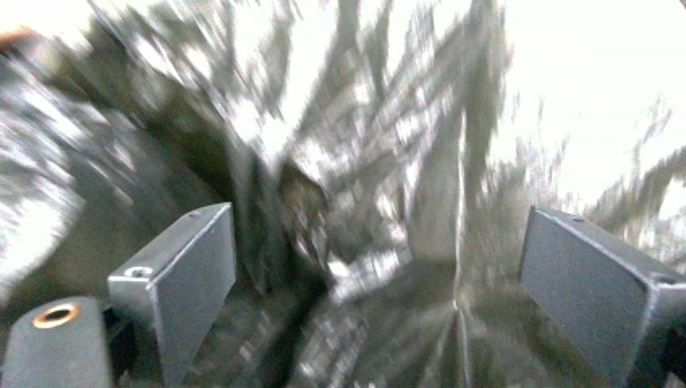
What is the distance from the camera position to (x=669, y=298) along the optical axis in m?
0.061

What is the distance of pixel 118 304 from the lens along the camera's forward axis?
6.2 centimetres
